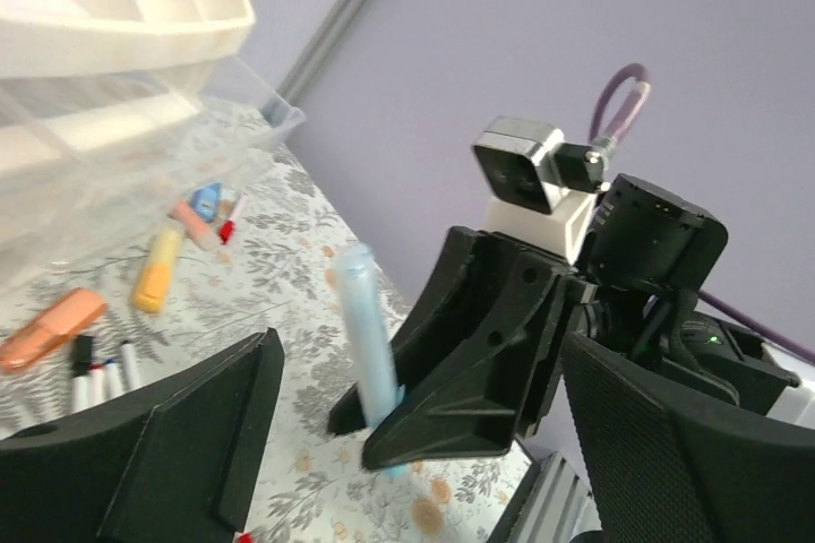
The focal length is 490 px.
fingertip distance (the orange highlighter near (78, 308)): 335 mm
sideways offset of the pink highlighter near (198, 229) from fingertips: left 237 mm
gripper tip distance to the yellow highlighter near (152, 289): 351 mm
